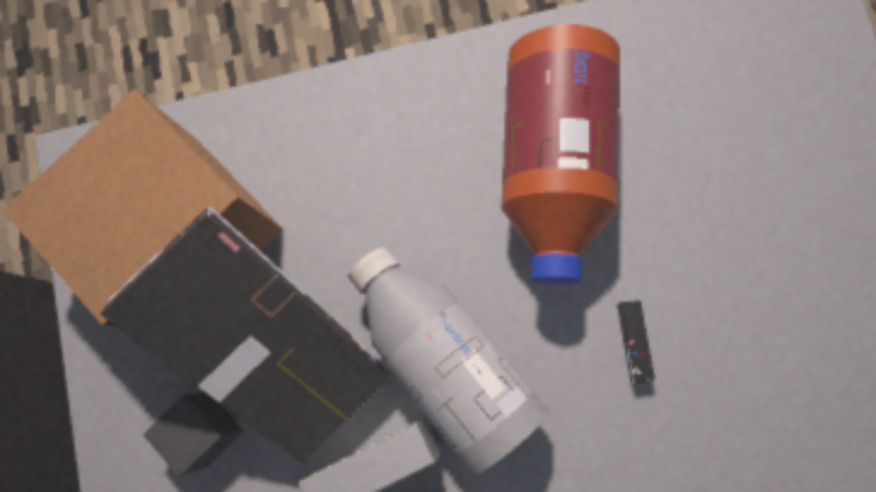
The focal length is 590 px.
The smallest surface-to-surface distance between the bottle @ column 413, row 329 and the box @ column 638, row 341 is 5.8 centimetres.
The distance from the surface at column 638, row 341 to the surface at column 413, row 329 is 14.2 centimetres.
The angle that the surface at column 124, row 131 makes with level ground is 0°.
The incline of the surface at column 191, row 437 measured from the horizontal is 1°.
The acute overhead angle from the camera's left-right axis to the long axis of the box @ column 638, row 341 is 82°.
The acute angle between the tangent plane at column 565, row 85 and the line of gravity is 88°.
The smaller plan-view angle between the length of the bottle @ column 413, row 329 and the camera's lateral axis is 51°.
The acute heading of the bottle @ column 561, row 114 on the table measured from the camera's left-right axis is 87°.
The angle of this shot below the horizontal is 76°.
